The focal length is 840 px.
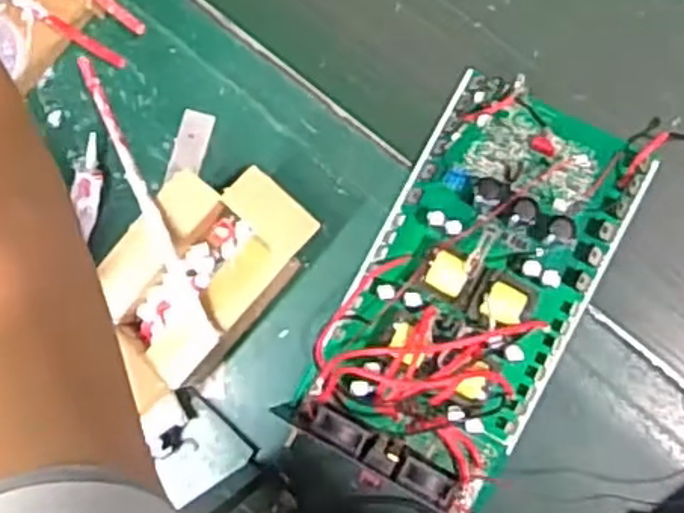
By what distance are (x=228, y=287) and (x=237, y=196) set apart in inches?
3.05

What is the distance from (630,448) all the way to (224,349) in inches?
13.98

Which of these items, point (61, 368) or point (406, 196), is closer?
point (61, 368)

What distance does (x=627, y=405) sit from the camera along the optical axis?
2.328 ft

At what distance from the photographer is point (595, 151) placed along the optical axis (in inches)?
28.70

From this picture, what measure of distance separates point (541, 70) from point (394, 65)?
13.2cm

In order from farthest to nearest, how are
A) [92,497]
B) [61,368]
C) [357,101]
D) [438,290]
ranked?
1. [357,101]
2. [438,290]
3. [61,368]
4. [92,497]

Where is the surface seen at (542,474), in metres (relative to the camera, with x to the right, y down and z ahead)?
(0.166, 0.180, 0.713)

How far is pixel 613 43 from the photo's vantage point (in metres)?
0.744

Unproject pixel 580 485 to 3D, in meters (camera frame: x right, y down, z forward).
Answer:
(0.197, 0.188, 0.711)

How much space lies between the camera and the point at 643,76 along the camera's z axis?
2.436 feet

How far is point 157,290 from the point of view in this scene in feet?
2.435

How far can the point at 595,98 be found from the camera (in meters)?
0.740

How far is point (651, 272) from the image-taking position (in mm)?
719

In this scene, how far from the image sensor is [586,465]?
71.1 centimetres

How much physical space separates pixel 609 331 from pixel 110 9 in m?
0.521

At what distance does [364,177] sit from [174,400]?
25.6 cm

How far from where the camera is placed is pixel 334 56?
2.549 feet

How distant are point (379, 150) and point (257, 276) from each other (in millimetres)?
160

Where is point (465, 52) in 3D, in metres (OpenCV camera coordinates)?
(0.112, -0.187, 0.758)

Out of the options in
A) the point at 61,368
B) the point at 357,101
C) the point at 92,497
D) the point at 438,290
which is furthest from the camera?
the point at 357,101

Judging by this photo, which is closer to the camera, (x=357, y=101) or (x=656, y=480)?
(x=656, y=480)
